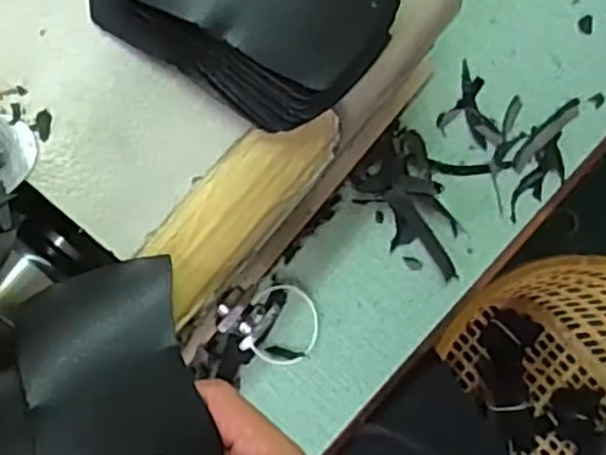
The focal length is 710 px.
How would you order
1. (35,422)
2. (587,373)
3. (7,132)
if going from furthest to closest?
1. (587,373)
2. (7,132)
3. (35,422)

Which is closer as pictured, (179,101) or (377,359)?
(179,101)

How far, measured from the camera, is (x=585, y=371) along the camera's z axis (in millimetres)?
1253

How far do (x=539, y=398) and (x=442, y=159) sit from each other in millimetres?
890

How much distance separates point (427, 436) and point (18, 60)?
0.39 meters

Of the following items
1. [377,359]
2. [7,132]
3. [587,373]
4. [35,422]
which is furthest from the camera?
[587,373]

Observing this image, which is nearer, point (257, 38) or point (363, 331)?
point (257, 38)

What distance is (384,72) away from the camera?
366 mm

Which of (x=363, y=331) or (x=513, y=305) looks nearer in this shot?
(x=363, y=331)

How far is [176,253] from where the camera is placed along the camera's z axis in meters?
0.33

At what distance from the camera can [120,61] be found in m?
0.34

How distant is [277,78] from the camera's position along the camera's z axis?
0.32m

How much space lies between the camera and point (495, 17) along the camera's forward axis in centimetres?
51.6

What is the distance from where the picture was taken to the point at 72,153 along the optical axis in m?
0.33

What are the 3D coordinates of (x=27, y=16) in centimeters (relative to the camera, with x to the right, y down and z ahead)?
(-13.1, -9.9, 33.3)

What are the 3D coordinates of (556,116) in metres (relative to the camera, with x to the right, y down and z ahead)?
(0.177, -0.077, 0.516)

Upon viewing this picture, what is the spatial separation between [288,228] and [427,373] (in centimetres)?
18.7

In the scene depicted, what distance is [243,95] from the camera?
332mm

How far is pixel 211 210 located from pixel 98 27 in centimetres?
10.2

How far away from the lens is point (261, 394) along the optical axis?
0.47 m

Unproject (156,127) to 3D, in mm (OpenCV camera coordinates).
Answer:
(-70, -47, 336)

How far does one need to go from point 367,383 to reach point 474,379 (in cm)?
79.0
